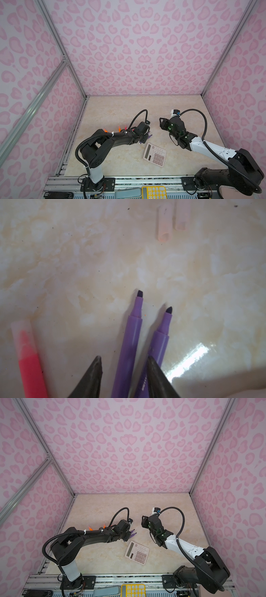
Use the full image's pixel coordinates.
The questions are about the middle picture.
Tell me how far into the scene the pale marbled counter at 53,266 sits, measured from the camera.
12.8 cm
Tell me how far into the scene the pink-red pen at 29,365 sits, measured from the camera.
10.3 cm
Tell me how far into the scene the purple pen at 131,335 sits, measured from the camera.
11.0 cm
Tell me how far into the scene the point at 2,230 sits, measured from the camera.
13.1 cm
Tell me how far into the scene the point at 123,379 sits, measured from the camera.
10.5 cm
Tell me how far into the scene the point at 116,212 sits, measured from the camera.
14.2 cm
